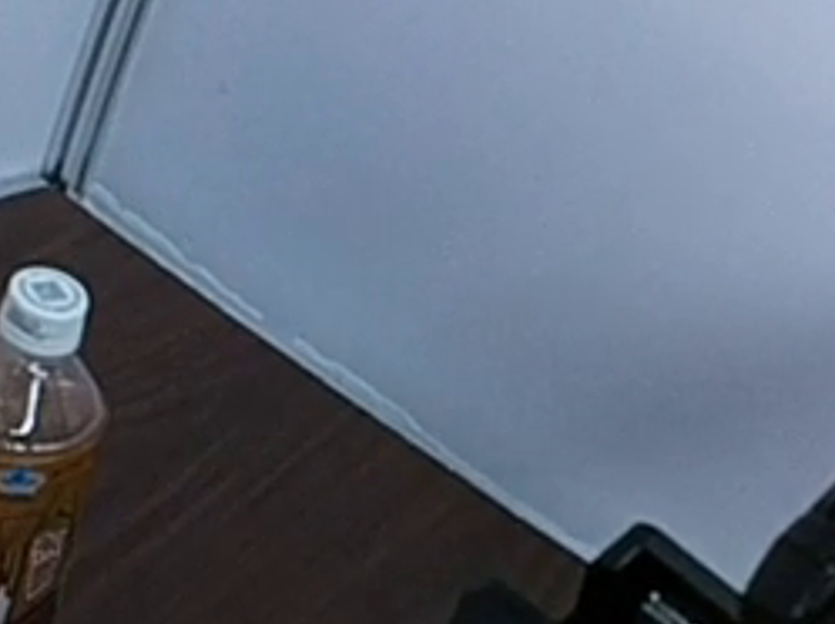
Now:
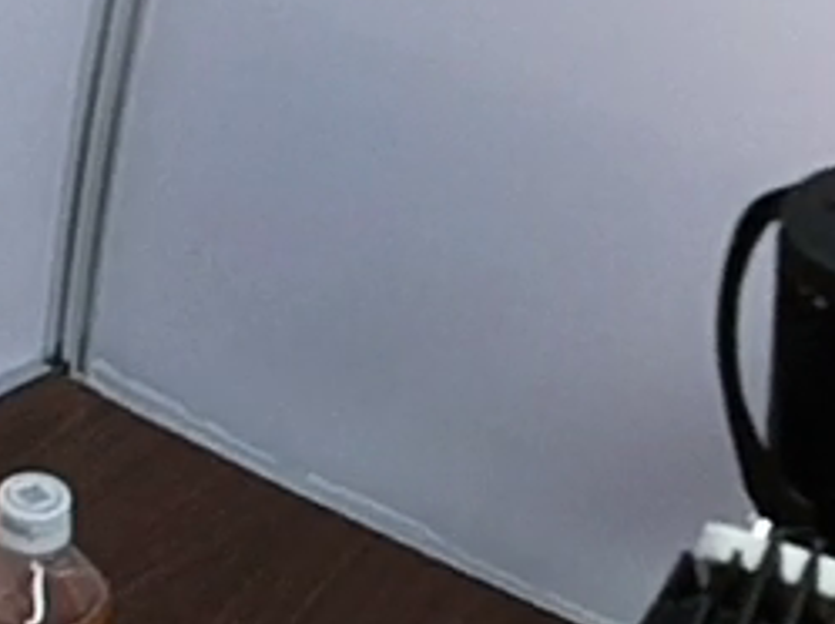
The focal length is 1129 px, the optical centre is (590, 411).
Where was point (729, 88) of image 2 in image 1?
[814, 26]
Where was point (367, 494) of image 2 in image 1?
[353, 369]
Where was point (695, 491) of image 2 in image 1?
[695, 425]
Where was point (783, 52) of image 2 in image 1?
out of view
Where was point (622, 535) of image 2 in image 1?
[609, 456]
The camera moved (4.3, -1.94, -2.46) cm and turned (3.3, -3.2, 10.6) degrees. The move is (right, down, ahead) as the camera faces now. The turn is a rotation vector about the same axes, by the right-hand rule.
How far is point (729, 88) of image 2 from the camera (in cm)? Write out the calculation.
Same point in image 1: (814, 26)
Lens distortion: too large to triangulate
Estimated depth: about 66.6 cm
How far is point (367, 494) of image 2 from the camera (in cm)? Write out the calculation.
Same point in image 1: (353, 369)
Lens distortion: small
Corrected for the turn = (353, 369) rotated by (-3.3, 3.2, -10.6) degrees = (420, 472)
Shift in x = 420 - 367 = 53 px
Pixels from centre = 420 - 590 = -170 px
Depth = (focal length * move right - pixels from centre * move ahead) / shift = (1129 * 4.3 - (-170) * (-2.46)) / 53 = (4854.7 - 418.2) / 53 = 4436.5 / 53 = 83.7 cm
